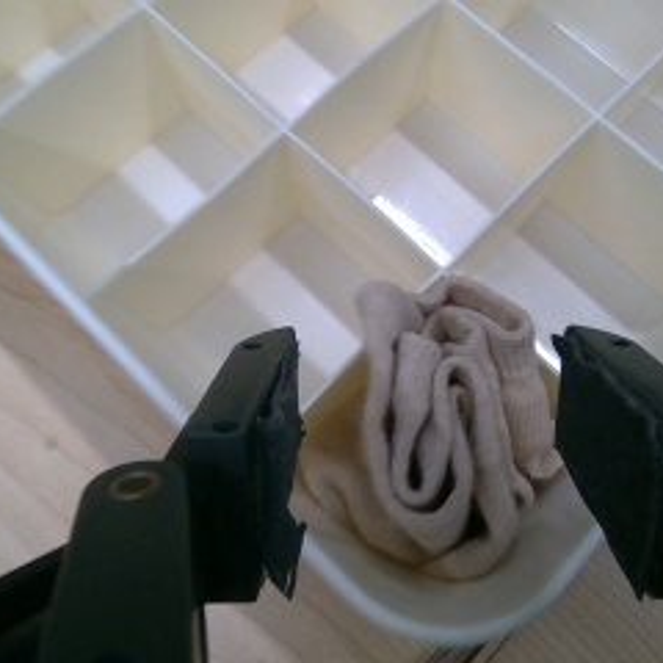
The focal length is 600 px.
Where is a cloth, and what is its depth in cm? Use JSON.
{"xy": [424, 476], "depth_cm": 12.2}
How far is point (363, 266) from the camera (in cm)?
19.7
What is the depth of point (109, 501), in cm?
6.2
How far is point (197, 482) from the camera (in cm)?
6.9
